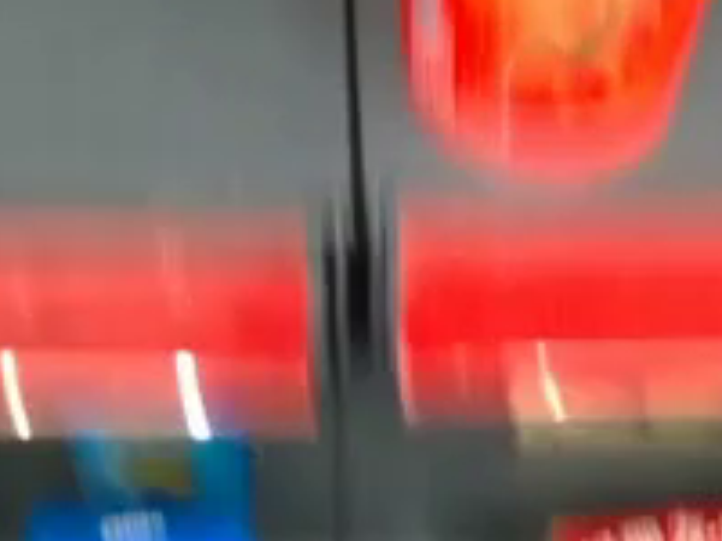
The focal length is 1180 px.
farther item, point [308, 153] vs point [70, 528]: point [70, 528]
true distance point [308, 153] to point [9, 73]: 7.8 cm
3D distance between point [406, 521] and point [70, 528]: 19.6 cm
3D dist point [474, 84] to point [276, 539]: 41.8 cm
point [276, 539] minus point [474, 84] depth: 37.1 cm
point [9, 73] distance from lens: 28.0 cm
